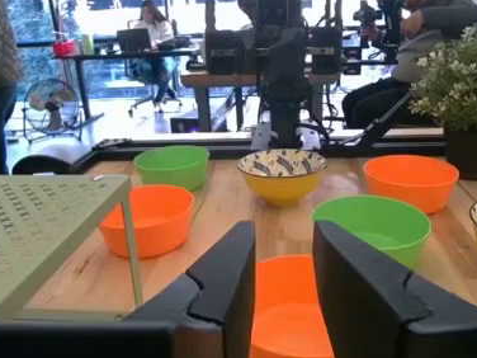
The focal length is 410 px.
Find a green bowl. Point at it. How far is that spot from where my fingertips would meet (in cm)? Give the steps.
Where the fingertips would meet: at (287, 242), depth ~ 11.0 cm
Green bowl: at (382, 221), depth ~ 46.0 cm
Ahead = object depth - fingertip depth = 46.0 - 11.0 = 35.0 cm
Right of the fingertips ~ 13.9 cm
Down from the fingertips ~ 3.8 cm
Total distance = sqrt(ahead**2 + right**2 + down**2) = sqrt(35.0**2 + 13.9**2 + 3.8**2) = 37.9 cm
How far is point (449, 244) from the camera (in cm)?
45.3
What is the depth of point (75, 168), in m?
0.71
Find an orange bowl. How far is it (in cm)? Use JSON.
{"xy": [163, 203], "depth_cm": 53.6}
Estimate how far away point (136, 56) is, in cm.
369.1
